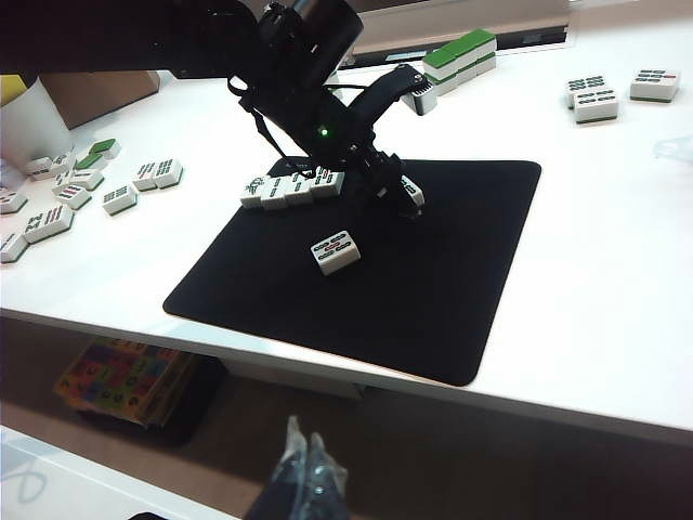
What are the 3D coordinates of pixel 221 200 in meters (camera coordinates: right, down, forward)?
(-0.184, -0.080, 0.689)

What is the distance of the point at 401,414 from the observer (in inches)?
47.65

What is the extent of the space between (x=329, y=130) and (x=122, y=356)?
44.96 inches

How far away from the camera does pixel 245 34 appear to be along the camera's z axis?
15.13 inches

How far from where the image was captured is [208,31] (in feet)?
1.209

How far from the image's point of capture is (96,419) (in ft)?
4.720

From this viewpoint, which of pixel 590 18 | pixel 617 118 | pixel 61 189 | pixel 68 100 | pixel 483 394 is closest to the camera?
pixel 483 394

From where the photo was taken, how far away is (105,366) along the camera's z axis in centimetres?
134.1

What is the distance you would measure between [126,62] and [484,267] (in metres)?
0.345

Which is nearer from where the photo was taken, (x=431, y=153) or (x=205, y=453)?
(x=431, y=153)

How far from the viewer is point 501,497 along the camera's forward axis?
1.022 metres

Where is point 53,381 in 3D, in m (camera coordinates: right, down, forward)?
(-0.997, 0.411, 1.648)

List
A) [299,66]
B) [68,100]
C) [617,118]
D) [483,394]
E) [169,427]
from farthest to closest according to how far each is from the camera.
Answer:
[169,427] > [68,100] > [617,118] > [299,66] > [483,394]

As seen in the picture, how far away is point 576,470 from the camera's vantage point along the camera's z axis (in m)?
1.017

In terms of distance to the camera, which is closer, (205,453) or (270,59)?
(270,59)

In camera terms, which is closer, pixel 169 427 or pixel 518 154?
pixel 518 154

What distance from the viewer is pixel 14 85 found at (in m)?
0.857

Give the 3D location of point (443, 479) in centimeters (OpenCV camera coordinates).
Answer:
(19.8, 48.2, 107.9)

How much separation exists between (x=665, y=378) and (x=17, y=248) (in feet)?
2.717

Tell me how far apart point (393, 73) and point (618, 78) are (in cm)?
32.3

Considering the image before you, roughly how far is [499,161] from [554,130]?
8.0 cm

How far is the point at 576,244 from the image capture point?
45.7cm

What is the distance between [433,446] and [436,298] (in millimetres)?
790
